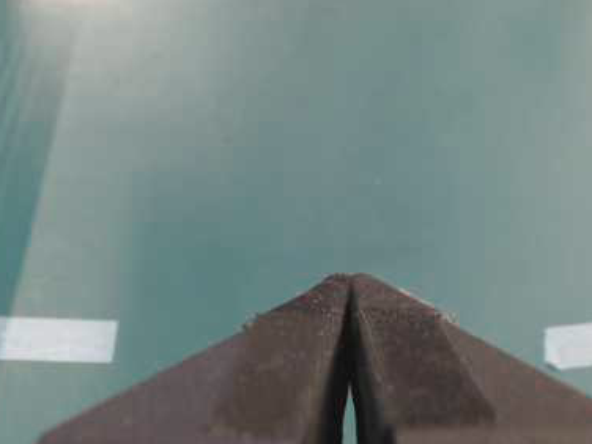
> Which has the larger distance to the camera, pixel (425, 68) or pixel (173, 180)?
Pixel (425, 68).
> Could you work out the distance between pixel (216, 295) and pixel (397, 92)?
Around 13.9 centimetres.
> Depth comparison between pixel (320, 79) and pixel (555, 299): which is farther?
Pixel (320, 79).
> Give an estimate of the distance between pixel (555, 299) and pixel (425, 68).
Around 13.9 centimetres.
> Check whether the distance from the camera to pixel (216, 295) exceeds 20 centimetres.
Yes.
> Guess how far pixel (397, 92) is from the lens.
Around 43.2 centimetres.
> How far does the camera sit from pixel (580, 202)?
Around 38.7 centimetres.
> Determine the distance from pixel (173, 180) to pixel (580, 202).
Around 15.7 centimetres.
